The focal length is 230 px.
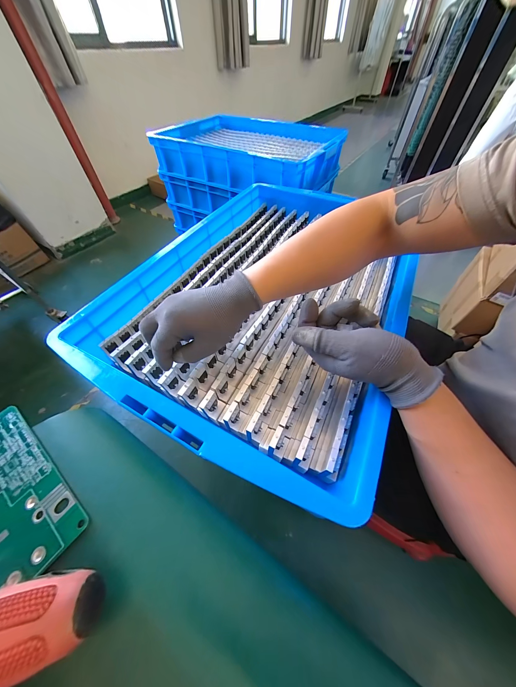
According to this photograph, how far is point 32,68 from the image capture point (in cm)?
149.2

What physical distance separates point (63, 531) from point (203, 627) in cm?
10.0

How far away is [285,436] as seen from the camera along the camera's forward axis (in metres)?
0.298

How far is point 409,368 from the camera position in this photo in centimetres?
21.2

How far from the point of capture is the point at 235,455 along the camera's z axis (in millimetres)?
219

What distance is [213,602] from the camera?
0.465ft

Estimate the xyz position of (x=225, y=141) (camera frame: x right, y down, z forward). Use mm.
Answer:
(-147, -906, 1003)

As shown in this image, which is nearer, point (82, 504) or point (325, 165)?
point (82, 504)

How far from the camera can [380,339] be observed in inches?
8.47

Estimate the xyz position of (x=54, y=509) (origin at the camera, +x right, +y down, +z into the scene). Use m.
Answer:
(-0.129, 0.104, 0.145)

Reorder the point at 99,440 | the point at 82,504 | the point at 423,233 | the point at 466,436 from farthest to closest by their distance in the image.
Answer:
the point at 423,233
the point at 466,436
the point at 99,440
the point at 82,504

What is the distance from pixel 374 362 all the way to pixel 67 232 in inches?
98.57

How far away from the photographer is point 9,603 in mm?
102

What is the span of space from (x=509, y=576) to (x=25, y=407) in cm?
172.6

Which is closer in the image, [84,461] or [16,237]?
[84,461]

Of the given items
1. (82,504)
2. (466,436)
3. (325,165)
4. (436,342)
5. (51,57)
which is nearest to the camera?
(82,504)

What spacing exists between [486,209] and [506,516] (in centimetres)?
28.5

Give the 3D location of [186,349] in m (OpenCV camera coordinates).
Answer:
(-0.086, 0.007, 0.275)

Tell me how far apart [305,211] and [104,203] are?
242.6 centimetres

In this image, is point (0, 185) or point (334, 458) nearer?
point (334, 458)

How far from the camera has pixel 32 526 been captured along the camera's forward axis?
0.140m

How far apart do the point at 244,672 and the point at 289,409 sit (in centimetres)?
19.2

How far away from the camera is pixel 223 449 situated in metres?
0.222
